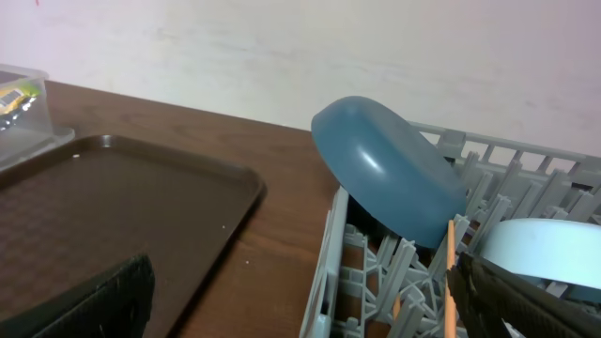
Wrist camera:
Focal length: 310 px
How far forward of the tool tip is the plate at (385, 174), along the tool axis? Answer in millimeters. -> The plate at (385, 174) is 169 millimeters ahead.
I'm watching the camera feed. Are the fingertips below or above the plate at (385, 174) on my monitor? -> The fingertips appear below the plate at (385, 174) in the photo.
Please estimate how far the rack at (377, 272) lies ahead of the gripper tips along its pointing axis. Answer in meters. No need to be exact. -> 0.17 meters along the approach axis.
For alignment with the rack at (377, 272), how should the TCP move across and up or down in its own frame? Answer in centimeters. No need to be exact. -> Aligning the claw with the rack at (377, 272) in gripper coordinates takes 8 centimeters to the right and 16 centimeters down.
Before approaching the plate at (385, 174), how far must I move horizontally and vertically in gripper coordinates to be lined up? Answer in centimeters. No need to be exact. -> In the tool frame, pointing the fingers straight at the plate at (385, 174) calls for a shift of 8 centimeters to the right and 4 centimeters down.
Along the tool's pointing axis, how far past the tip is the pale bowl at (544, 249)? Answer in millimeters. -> 109 millimeters or so.
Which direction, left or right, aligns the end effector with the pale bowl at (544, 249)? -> Looks like right.
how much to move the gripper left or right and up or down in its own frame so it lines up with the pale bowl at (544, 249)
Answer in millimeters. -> The in-plane displacement from the gripper axis to the pale bowl at (544, 249) amounts to 183 millimeters to the right and 78 millimeters down.
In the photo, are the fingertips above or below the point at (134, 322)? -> In the photo, the fingertips are above the point at (134, 322).
